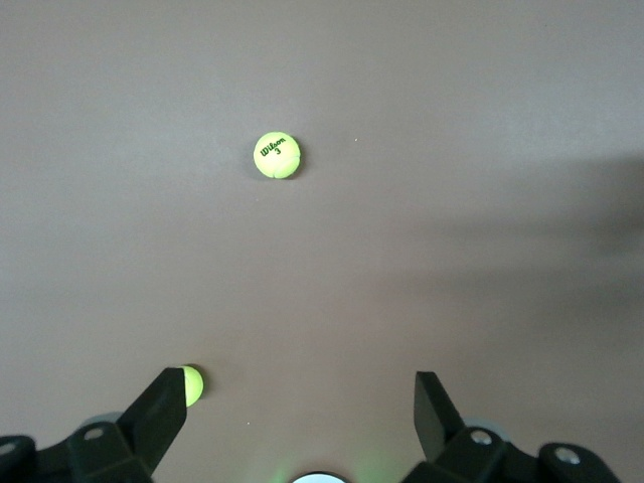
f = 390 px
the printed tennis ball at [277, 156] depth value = 57 cm
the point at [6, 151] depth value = 64 cm
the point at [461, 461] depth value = 10 cm
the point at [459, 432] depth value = 11 cm
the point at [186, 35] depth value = 60 cm
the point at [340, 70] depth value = 60 cm
